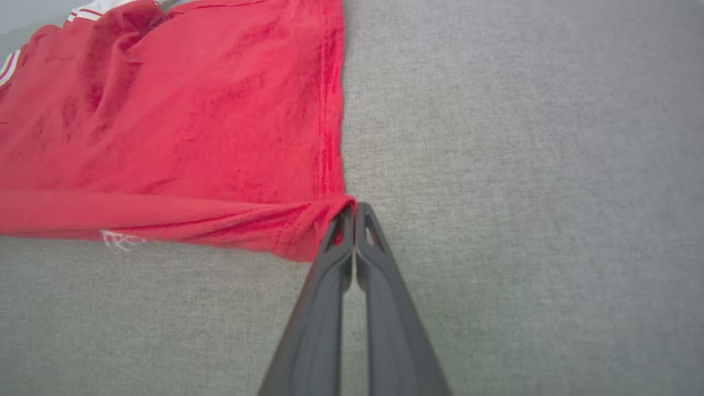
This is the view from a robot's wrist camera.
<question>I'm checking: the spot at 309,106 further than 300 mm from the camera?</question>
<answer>no</answer>
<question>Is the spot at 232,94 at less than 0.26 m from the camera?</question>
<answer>yes</answer>
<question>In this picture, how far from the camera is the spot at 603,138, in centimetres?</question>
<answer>approx. 15.6 cm</answer>
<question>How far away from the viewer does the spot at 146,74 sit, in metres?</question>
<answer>approx. 0.229 m</answer>
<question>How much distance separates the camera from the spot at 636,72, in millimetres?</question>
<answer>approx. 172 mm</answer>
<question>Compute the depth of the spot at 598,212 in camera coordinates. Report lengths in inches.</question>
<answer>approx. 5.6 in</answer>
